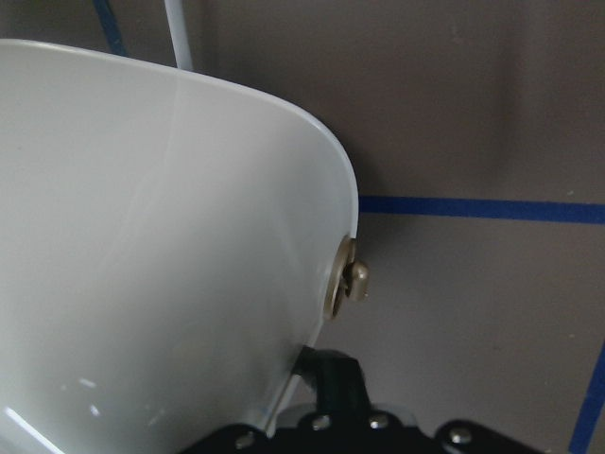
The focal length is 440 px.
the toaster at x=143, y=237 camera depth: 0.12 m
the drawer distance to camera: No drawer visible
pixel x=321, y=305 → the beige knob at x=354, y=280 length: 0.02 m
